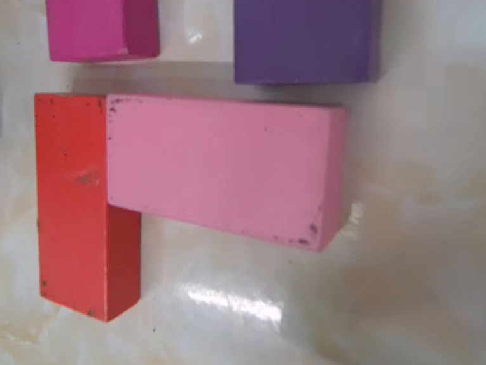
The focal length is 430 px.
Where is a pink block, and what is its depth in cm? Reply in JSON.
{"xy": [228, 165], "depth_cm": 10.1}
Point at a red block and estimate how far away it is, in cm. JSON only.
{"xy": [88, 232], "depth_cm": 12.4}
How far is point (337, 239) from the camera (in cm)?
10.5
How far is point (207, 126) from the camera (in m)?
0.10
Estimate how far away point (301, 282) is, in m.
0.11
